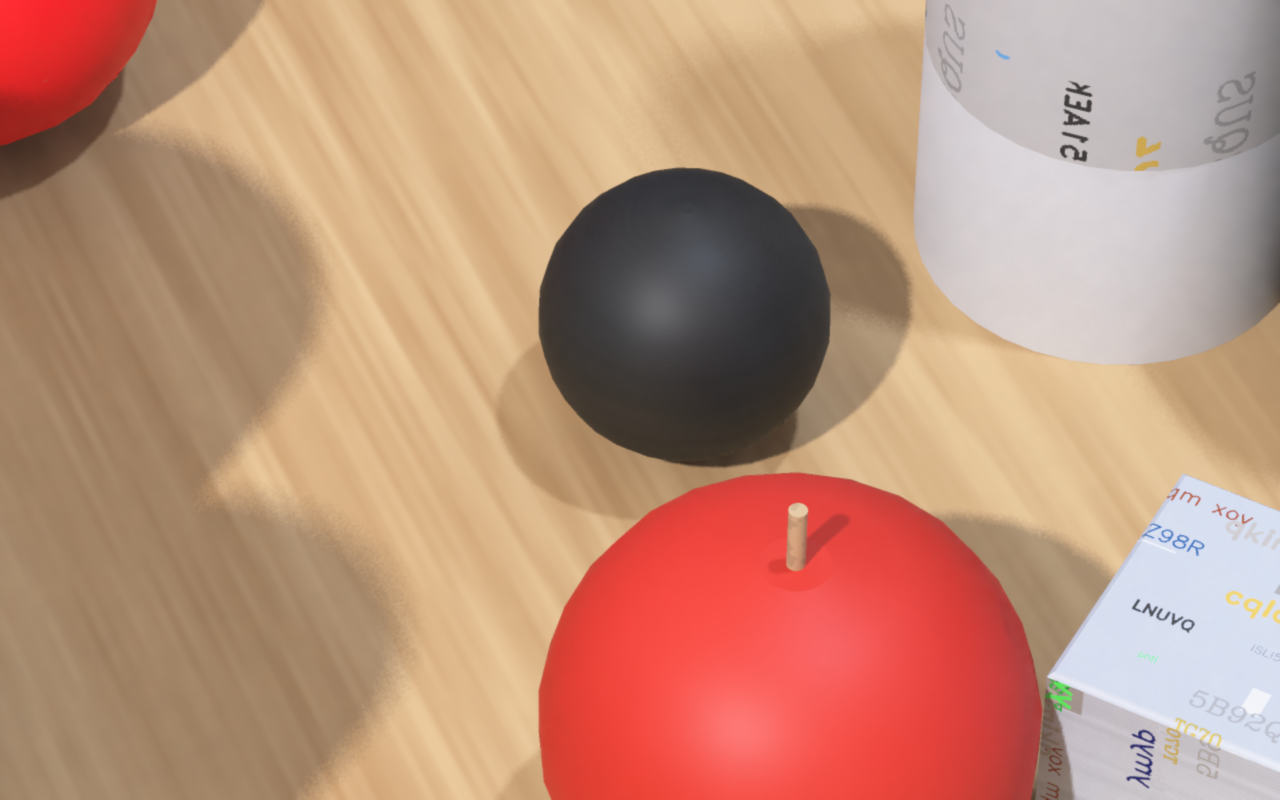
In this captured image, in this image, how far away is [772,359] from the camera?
0.778 metres

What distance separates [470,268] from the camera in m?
0.831

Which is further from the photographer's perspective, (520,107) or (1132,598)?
(520,107)

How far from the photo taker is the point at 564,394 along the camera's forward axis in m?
0.790

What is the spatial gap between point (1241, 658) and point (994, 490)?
84mm

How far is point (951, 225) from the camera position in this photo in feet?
2.680

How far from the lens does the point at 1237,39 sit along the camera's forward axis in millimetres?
774

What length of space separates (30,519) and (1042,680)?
0.490 feet

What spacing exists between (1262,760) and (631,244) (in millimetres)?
126

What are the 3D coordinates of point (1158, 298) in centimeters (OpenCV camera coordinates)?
(7.7, -1.5, 80.8)

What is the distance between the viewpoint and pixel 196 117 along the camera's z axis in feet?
2.803

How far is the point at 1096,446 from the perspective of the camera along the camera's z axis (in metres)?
0.806

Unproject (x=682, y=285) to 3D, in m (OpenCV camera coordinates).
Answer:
(0.006, -0.016, 0.773)

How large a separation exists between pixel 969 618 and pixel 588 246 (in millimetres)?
102

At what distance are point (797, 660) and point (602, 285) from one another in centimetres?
9.8

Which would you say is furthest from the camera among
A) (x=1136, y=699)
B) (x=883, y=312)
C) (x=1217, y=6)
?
(x=883, y=312)

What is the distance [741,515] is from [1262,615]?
0.073 m

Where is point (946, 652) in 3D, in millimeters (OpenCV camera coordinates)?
(40, 33, 702)

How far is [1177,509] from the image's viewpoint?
742 mm

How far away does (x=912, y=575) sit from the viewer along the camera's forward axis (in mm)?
707

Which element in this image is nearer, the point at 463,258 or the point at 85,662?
the point at 85,662

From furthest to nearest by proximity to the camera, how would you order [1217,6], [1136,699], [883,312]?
[883,312]
[1217,6]
[1136,699]
